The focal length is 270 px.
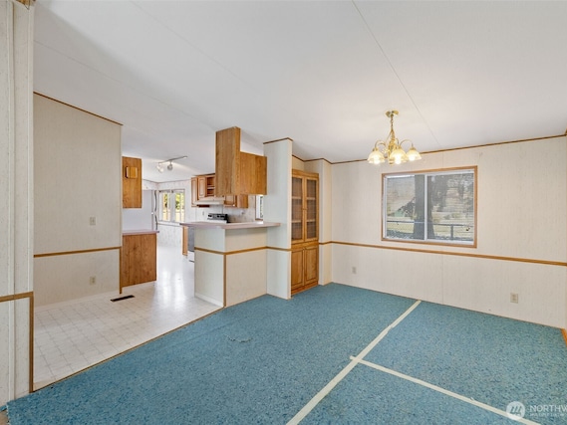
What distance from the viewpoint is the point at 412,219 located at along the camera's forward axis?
4482mm

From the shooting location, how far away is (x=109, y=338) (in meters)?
2.83

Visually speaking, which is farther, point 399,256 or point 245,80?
point 399,256

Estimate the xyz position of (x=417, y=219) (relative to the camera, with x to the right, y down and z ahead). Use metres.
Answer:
(2.15, 0.11, 4.44)

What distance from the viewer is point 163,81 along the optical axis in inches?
108

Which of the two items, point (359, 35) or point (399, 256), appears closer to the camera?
point (359, 35)

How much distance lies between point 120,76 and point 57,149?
168 cm

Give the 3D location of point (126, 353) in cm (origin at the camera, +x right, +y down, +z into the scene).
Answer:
(-149, 134, 256)

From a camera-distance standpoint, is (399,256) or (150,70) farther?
(399,256)

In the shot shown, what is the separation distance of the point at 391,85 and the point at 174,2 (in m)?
1.80

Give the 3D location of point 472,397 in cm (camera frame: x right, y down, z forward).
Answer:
(142, 139, 207)

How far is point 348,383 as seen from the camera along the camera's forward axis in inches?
86.8

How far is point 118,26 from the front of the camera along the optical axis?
6.53 feet

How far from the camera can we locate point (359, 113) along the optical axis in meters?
3.09

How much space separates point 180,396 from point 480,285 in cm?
394

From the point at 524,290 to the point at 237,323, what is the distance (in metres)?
3.65

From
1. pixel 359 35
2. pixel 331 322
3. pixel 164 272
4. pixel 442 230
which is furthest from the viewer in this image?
pixel 164 272

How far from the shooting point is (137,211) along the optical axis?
5.30 meters

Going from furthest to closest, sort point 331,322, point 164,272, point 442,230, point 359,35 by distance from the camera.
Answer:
point 164,272
point 442,230
point 331,322
point 359,35

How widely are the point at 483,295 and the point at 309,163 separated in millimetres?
3347

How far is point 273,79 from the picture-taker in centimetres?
250

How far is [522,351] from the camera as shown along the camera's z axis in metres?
2.75

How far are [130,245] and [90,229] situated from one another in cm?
78
